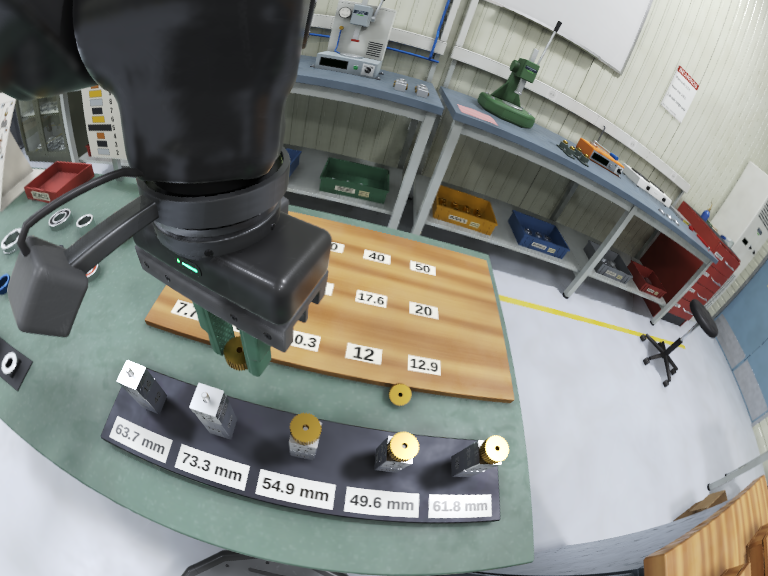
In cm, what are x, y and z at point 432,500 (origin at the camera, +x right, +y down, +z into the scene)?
(4.9, 21.7, 27.0)

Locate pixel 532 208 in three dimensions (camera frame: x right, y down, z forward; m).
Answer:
(1.183, -0.633, 2.281)

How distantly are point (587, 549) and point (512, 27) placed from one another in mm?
2493

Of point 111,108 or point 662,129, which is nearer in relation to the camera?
point 111,108

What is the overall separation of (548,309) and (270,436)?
6.236 feet

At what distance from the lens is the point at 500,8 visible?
4.204 ft

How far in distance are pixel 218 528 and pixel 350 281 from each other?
1.182 ft

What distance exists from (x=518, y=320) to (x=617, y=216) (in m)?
1.618

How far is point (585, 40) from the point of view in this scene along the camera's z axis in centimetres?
128.9

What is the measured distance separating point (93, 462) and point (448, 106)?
167.3cm

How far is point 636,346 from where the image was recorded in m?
1.809

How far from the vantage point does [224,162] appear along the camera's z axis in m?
0.090

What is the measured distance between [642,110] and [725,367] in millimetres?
3166

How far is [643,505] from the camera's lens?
962 mm

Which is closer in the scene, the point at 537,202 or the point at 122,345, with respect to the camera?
the point at 122,345

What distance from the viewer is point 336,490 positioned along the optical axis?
25.9cm

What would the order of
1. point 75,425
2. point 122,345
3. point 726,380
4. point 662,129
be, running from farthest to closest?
point 726,380 → point 662,129 → point 122,345 → point 75,425

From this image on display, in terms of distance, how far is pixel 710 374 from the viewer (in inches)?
74.28

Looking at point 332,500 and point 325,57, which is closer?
point 332,500

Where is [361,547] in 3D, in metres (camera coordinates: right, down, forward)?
(-0.022, 0.252, 0.235)

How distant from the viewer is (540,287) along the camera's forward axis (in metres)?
1.934

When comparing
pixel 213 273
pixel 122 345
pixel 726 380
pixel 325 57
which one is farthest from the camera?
pixel 726 380

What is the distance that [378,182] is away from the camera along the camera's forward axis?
6.040 feet
